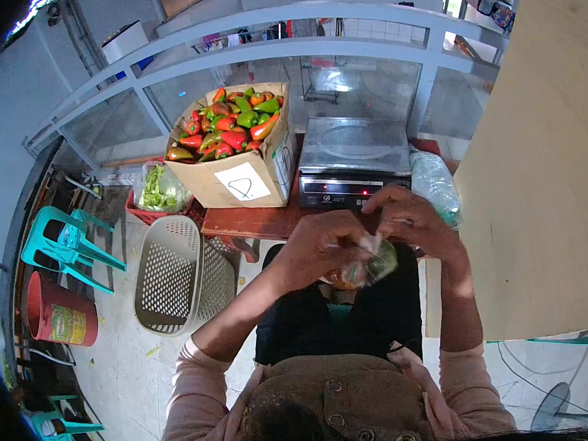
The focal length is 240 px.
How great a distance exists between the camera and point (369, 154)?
0.670 m

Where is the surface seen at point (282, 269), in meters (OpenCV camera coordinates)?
(-0.014, 0.055, 0.265)

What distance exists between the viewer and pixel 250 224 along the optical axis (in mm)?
770

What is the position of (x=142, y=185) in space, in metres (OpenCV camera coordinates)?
(-0.863, -0.183, 1.133)

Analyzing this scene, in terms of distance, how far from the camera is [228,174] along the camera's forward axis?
592 mm

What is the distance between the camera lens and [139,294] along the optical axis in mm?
769

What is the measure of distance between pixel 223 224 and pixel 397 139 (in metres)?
0.637

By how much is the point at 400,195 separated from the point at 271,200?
488mm

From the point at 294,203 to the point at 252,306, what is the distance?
514mm

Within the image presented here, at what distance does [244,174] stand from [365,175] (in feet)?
1.140

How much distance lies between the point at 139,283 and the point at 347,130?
971mm

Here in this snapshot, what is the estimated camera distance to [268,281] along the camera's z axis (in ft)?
0.896

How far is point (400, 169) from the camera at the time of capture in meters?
0.640

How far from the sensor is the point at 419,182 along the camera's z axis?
0.674 meters

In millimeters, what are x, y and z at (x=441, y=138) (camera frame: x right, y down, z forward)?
(889, -500, 1182)

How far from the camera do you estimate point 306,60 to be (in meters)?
2.993

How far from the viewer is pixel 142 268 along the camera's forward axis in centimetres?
81.4
